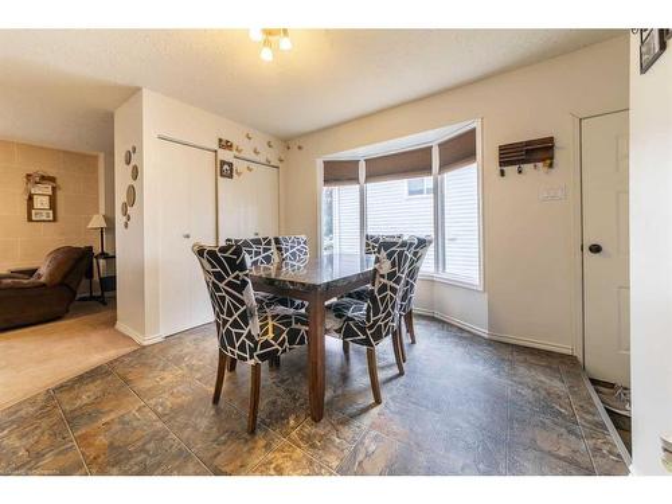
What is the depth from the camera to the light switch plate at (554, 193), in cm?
219.0
